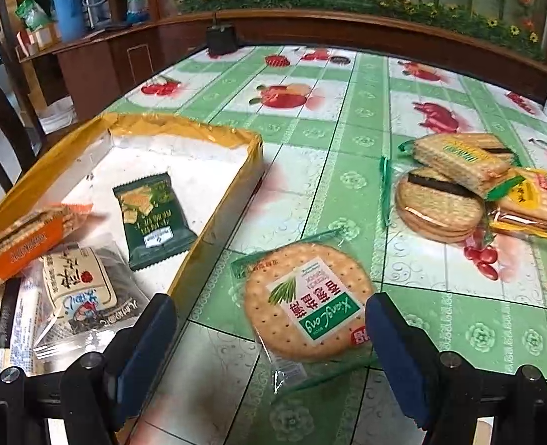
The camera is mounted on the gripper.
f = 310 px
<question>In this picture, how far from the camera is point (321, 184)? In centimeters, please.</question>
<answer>25.3 centimeters</answer>
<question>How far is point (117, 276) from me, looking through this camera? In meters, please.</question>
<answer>0.163 meters</answer>
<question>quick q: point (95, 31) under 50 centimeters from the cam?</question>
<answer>no</answer>
